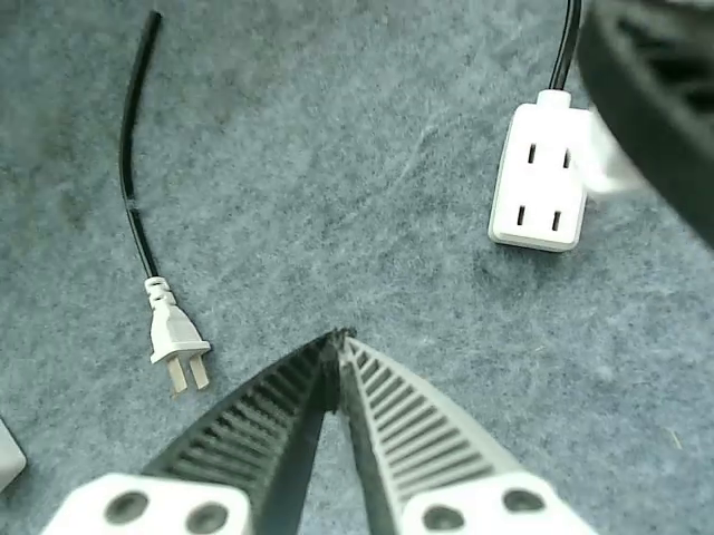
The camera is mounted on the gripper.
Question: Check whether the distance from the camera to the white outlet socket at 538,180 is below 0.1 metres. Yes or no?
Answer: No

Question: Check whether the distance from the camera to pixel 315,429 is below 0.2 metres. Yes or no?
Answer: Yes

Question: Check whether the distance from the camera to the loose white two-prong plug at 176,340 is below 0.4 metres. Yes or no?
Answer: Yes

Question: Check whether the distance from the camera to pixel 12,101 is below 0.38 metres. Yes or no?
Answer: Yes

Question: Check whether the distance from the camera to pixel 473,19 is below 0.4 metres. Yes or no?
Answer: Yes

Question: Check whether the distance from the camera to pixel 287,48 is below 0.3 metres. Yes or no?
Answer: Yes

